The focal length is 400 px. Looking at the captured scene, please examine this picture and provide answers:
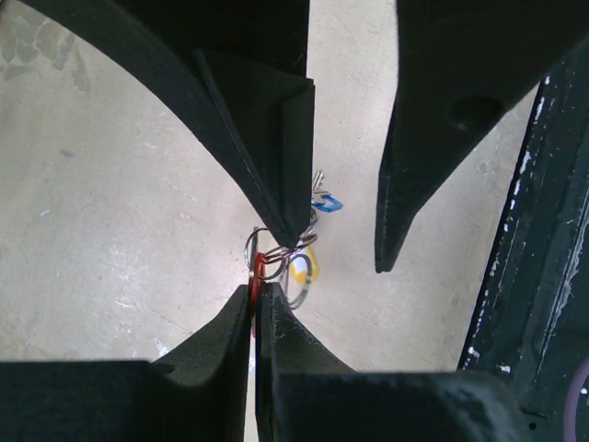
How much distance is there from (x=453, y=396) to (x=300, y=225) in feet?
0.330

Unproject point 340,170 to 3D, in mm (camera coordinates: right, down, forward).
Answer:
(39, -42, 334)

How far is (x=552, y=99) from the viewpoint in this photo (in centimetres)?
33.5

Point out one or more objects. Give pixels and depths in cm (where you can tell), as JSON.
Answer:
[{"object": "keys", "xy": [258, 269], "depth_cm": 14.0}, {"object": "thin wire keyring", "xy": [277, 250]}, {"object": "yellow-headed key", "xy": [304, 267], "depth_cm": 33.8}]

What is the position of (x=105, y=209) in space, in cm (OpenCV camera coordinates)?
(-16.0, -1.0, 32.9)

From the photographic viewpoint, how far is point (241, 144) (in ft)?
0.277

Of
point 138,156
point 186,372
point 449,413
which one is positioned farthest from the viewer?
point 138,156

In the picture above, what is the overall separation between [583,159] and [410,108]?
0.359 meters

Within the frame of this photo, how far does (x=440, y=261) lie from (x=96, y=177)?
0.301 m

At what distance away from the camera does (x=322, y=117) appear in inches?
13.04

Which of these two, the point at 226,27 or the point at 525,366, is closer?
the point at 226,27

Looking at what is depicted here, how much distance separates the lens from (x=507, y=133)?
13.29 inches

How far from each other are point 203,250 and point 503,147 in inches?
10.58

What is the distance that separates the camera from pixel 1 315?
331 millimetres

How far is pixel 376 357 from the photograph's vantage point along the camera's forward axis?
13.60 inches

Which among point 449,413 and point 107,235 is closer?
point 449,413

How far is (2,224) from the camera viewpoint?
12.84 inches

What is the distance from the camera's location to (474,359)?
0.346 meters
